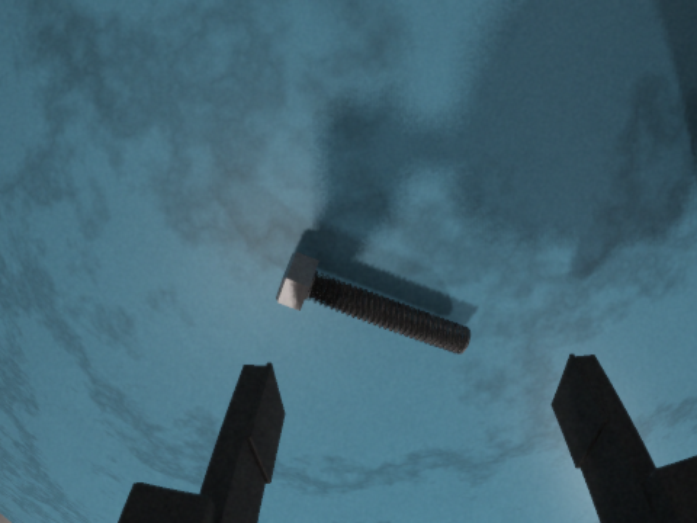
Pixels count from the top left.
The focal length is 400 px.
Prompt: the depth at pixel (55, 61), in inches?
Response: 3.8 inches

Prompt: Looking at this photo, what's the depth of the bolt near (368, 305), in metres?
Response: 0.117 metres

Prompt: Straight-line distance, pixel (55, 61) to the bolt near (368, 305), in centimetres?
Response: 13.3 centimetres

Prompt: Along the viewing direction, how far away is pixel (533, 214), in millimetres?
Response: 109 millimetres

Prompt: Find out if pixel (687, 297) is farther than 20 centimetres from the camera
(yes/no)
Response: no

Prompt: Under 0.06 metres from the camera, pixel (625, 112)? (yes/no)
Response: no

